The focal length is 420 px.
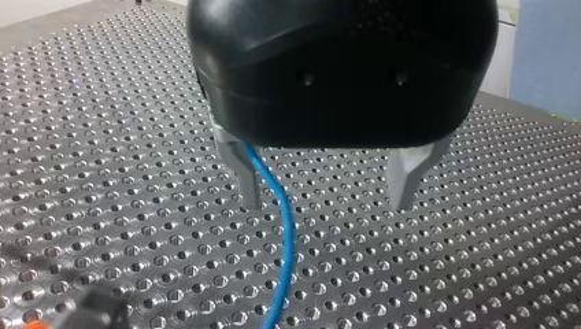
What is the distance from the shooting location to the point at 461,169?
0.435 metres

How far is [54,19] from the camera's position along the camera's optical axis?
1.766ft

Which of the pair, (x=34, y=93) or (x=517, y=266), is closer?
(x=517, y=266)

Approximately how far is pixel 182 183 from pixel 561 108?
2.387ft

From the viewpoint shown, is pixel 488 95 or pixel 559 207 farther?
pixel 488 95

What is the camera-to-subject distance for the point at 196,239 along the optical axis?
28.6 centimetres

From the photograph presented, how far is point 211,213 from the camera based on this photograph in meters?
0.308

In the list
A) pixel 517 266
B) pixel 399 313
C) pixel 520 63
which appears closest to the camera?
pixel 399 313

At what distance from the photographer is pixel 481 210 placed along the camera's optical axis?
1.252 ft

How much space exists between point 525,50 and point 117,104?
74.8 cm

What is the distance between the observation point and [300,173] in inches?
14.75

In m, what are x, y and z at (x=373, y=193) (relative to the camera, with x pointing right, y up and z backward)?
(0.069, -0.015, -0.366)

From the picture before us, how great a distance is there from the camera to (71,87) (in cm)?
41.2

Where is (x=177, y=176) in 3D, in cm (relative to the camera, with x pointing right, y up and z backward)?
(-9.5, 0.1, -33.5)

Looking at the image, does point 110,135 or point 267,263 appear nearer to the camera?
point 267,263

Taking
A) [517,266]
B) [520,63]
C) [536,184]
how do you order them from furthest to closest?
[520,63]
[536,184]
[517,266]

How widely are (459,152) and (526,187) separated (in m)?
0.075

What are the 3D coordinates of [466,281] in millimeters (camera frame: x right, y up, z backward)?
(126, -76, -306)

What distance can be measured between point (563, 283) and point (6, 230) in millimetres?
398

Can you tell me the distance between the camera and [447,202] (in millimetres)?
382

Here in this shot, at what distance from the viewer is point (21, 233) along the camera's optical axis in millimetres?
260

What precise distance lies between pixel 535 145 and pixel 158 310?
1.575ft

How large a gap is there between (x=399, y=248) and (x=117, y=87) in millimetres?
321
